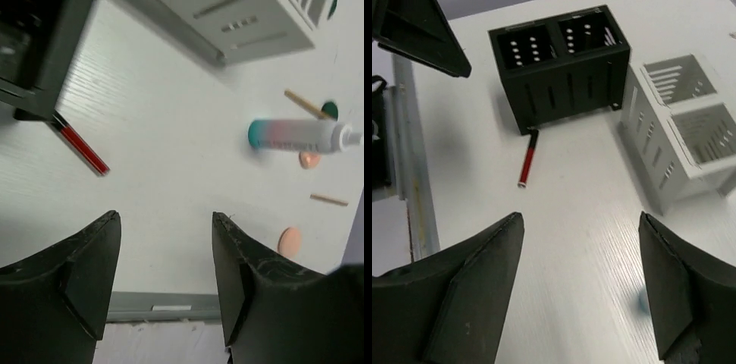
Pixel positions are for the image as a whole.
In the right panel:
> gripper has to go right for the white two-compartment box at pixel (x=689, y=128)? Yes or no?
yes
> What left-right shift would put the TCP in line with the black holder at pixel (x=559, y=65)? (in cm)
4.2 centimetres left to line up with the black holder at pixel (x=559, y=65).
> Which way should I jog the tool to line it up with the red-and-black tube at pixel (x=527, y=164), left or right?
I'd say left.
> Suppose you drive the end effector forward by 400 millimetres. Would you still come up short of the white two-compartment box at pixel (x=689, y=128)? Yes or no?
no
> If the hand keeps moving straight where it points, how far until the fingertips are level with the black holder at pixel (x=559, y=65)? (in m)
I'd say 0.303 metres.
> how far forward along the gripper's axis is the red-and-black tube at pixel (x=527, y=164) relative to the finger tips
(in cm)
Roughly 24.9 centimetres.
